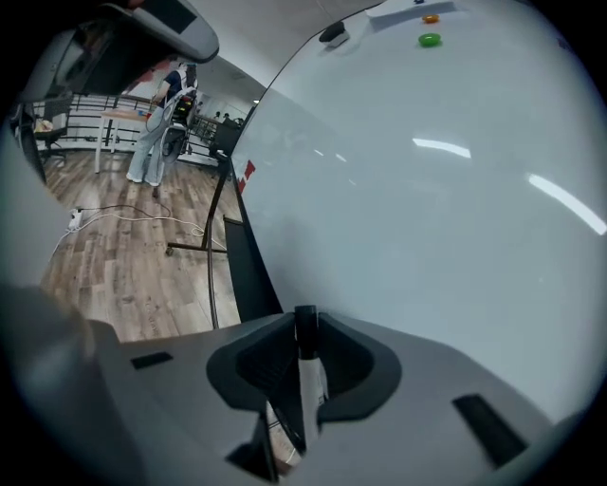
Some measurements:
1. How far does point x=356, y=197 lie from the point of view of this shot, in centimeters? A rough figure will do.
about 12 centimeters
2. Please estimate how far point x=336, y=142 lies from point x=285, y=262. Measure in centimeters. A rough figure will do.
about 16 centimeters
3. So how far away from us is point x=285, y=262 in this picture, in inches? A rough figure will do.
about 7 inches
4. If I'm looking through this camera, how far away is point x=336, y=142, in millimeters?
about 139 millimeters
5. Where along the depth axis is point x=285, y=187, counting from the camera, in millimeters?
about 207 millimeters
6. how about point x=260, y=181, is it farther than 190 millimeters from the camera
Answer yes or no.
yes
